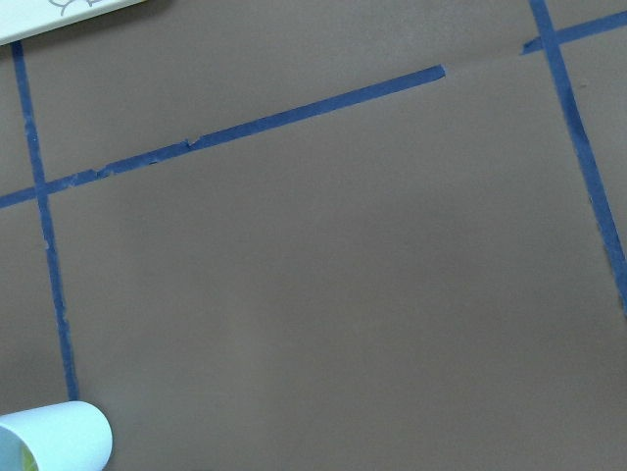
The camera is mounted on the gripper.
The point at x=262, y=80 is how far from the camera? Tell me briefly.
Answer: The depth is 13.4 inches.
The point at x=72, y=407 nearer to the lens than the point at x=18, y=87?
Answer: Yes
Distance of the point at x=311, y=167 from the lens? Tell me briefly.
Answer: Around 13.0 inches.
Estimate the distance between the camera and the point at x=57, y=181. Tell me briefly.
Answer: Depth: 14.2 inches.
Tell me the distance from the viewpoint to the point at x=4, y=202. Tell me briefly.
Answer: Close to 14.5 inches.
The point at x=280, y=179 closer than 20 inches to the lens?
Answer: Yes
